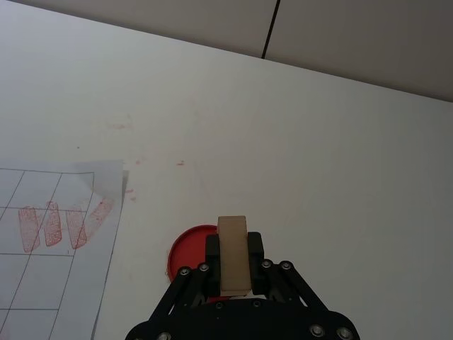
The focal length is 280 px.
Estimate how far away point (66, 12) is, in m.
0.389
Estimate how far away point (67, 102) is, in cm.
30.8
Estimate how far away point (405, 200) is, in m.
0.307
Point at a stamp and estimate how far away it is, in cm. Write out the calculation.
Location: (233, 253)
Edge pixels: (220, 257), (248, 255)
Apparent size = √((248 - 220)² + (257 - 255)²) = 28 px
Real size ≈ 1.6 cm
Depth = focal length × real size / apparent size = 280 × 1.6 / 28 = 16.0 cm
